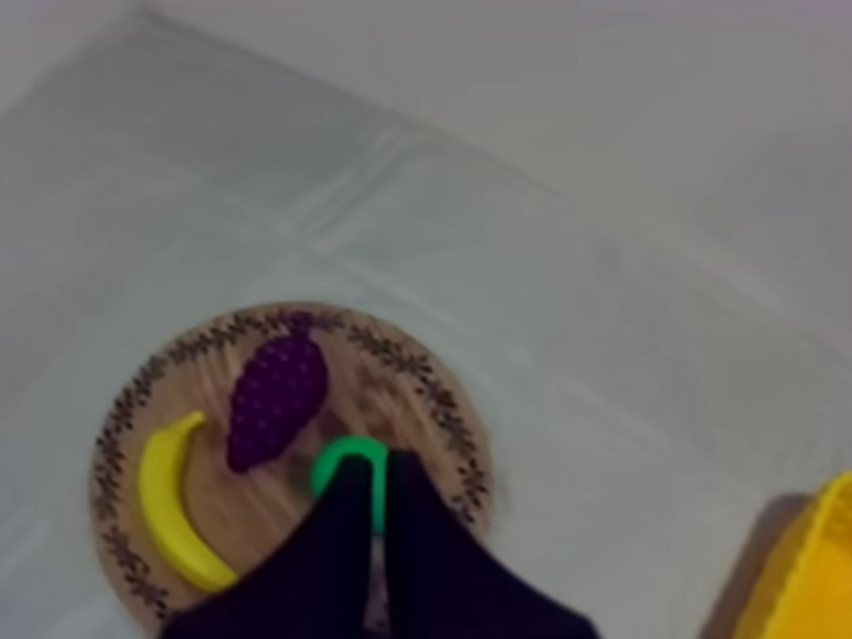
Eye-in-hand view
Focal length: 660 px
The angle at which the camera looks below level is 57 deg.
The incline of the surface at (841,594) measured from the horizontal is 4 deg.
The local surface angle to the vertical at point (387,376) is 83 deg.
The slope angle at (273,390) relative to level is 11 deg.
